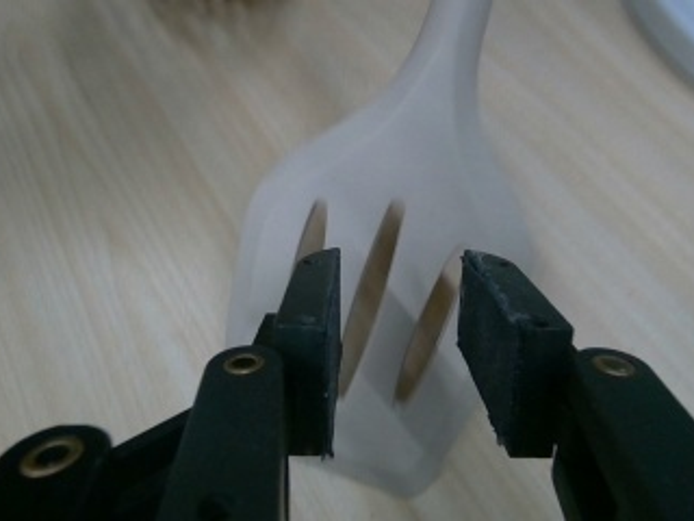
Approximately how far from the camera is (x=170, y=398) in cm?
14.9

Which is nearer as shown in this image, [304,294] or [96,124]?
[304,294]

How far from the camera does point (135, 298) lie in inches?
6.33

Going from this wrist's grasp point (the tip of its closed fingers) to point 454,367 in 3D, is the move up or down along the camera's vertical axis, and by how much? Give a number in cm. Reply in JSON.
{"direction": "down", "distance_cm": 2.4}

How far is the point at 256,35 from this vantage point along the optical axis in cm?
19.4

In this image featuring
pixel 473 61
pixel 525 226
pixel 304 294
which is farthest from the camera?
pixel 473 61

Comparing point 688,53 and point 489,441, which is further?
point 688,53

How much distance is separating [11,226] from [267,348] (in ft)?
0.496

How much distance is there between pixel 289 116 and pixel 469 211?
0.253 ft

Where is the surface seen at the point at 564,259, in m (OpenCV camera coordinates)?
(0.071, 0.000, 0.151)

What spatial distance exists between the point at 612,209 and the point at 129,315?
0.166m

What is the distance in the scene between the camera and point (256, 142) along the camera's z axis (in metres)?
0.177

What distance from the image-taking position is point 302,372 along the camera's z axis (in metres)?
0.077

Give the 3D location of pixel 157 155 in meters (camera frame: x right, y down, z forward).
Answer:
(-0.071, -0.040, 0.179)

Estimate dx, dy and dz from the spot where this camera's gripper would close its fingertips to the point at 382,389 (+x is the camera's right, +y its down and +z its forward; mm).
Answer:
(-1, 31, 31)

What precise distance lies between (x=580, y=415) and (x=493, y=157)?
0.117 metres

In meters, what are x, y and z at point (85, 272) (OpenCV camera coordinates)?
(-0.091, 0.004, 0.166)

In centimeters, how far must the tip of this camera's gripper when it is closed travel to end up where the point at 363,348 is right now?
4.1

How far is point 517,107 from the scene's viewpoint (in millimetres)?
171

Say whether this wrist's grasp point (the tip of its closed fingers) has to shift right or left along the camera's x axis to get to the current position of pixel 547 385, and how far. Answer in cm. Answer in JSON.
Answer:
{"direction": "right", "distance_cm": 2.0}

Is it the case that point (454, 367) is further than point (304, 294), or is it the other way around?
point (454, 367)

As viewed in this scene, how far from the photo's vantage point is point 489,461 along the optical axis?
13.4cm

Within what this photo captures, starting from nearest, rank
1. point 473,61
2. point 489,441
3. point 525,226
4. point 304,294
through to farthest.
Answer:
point 304,294 < point 489,441 < point 525,226 < point 473,61

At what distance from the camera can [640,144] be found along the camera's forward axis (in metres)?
0.162

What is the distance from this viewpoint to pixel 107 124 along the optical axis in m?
0.186
